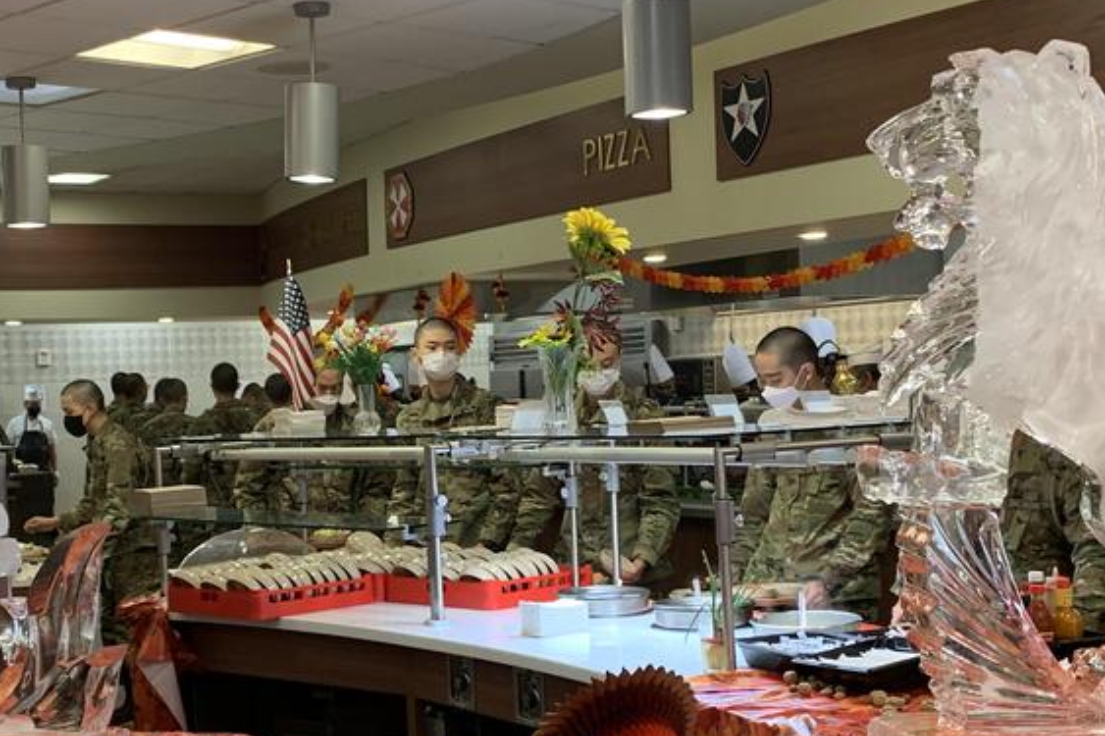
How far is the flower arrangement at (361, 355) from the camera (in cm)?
640.2
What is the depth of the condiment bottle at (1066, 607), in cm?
280.9
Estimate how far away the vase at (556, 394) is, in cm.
497.7
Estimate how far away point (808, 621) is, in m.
3.512
